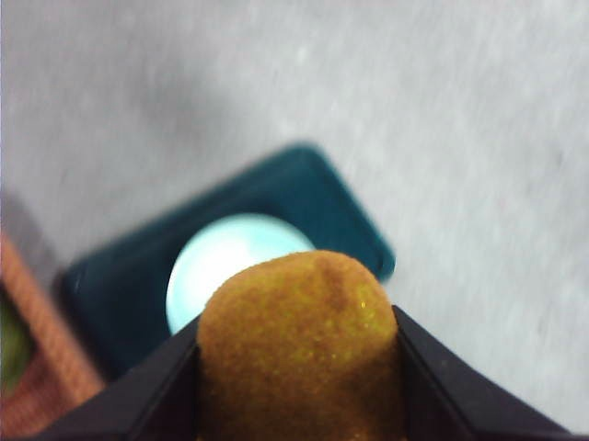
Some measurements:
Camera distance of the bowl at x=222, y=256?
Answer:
35.1 cm
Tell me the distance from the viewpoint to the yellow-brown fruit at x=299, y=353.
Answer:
8.6 cm
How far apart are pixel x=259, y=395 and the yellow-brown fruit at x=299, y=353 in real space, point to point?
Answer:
1.2 cm
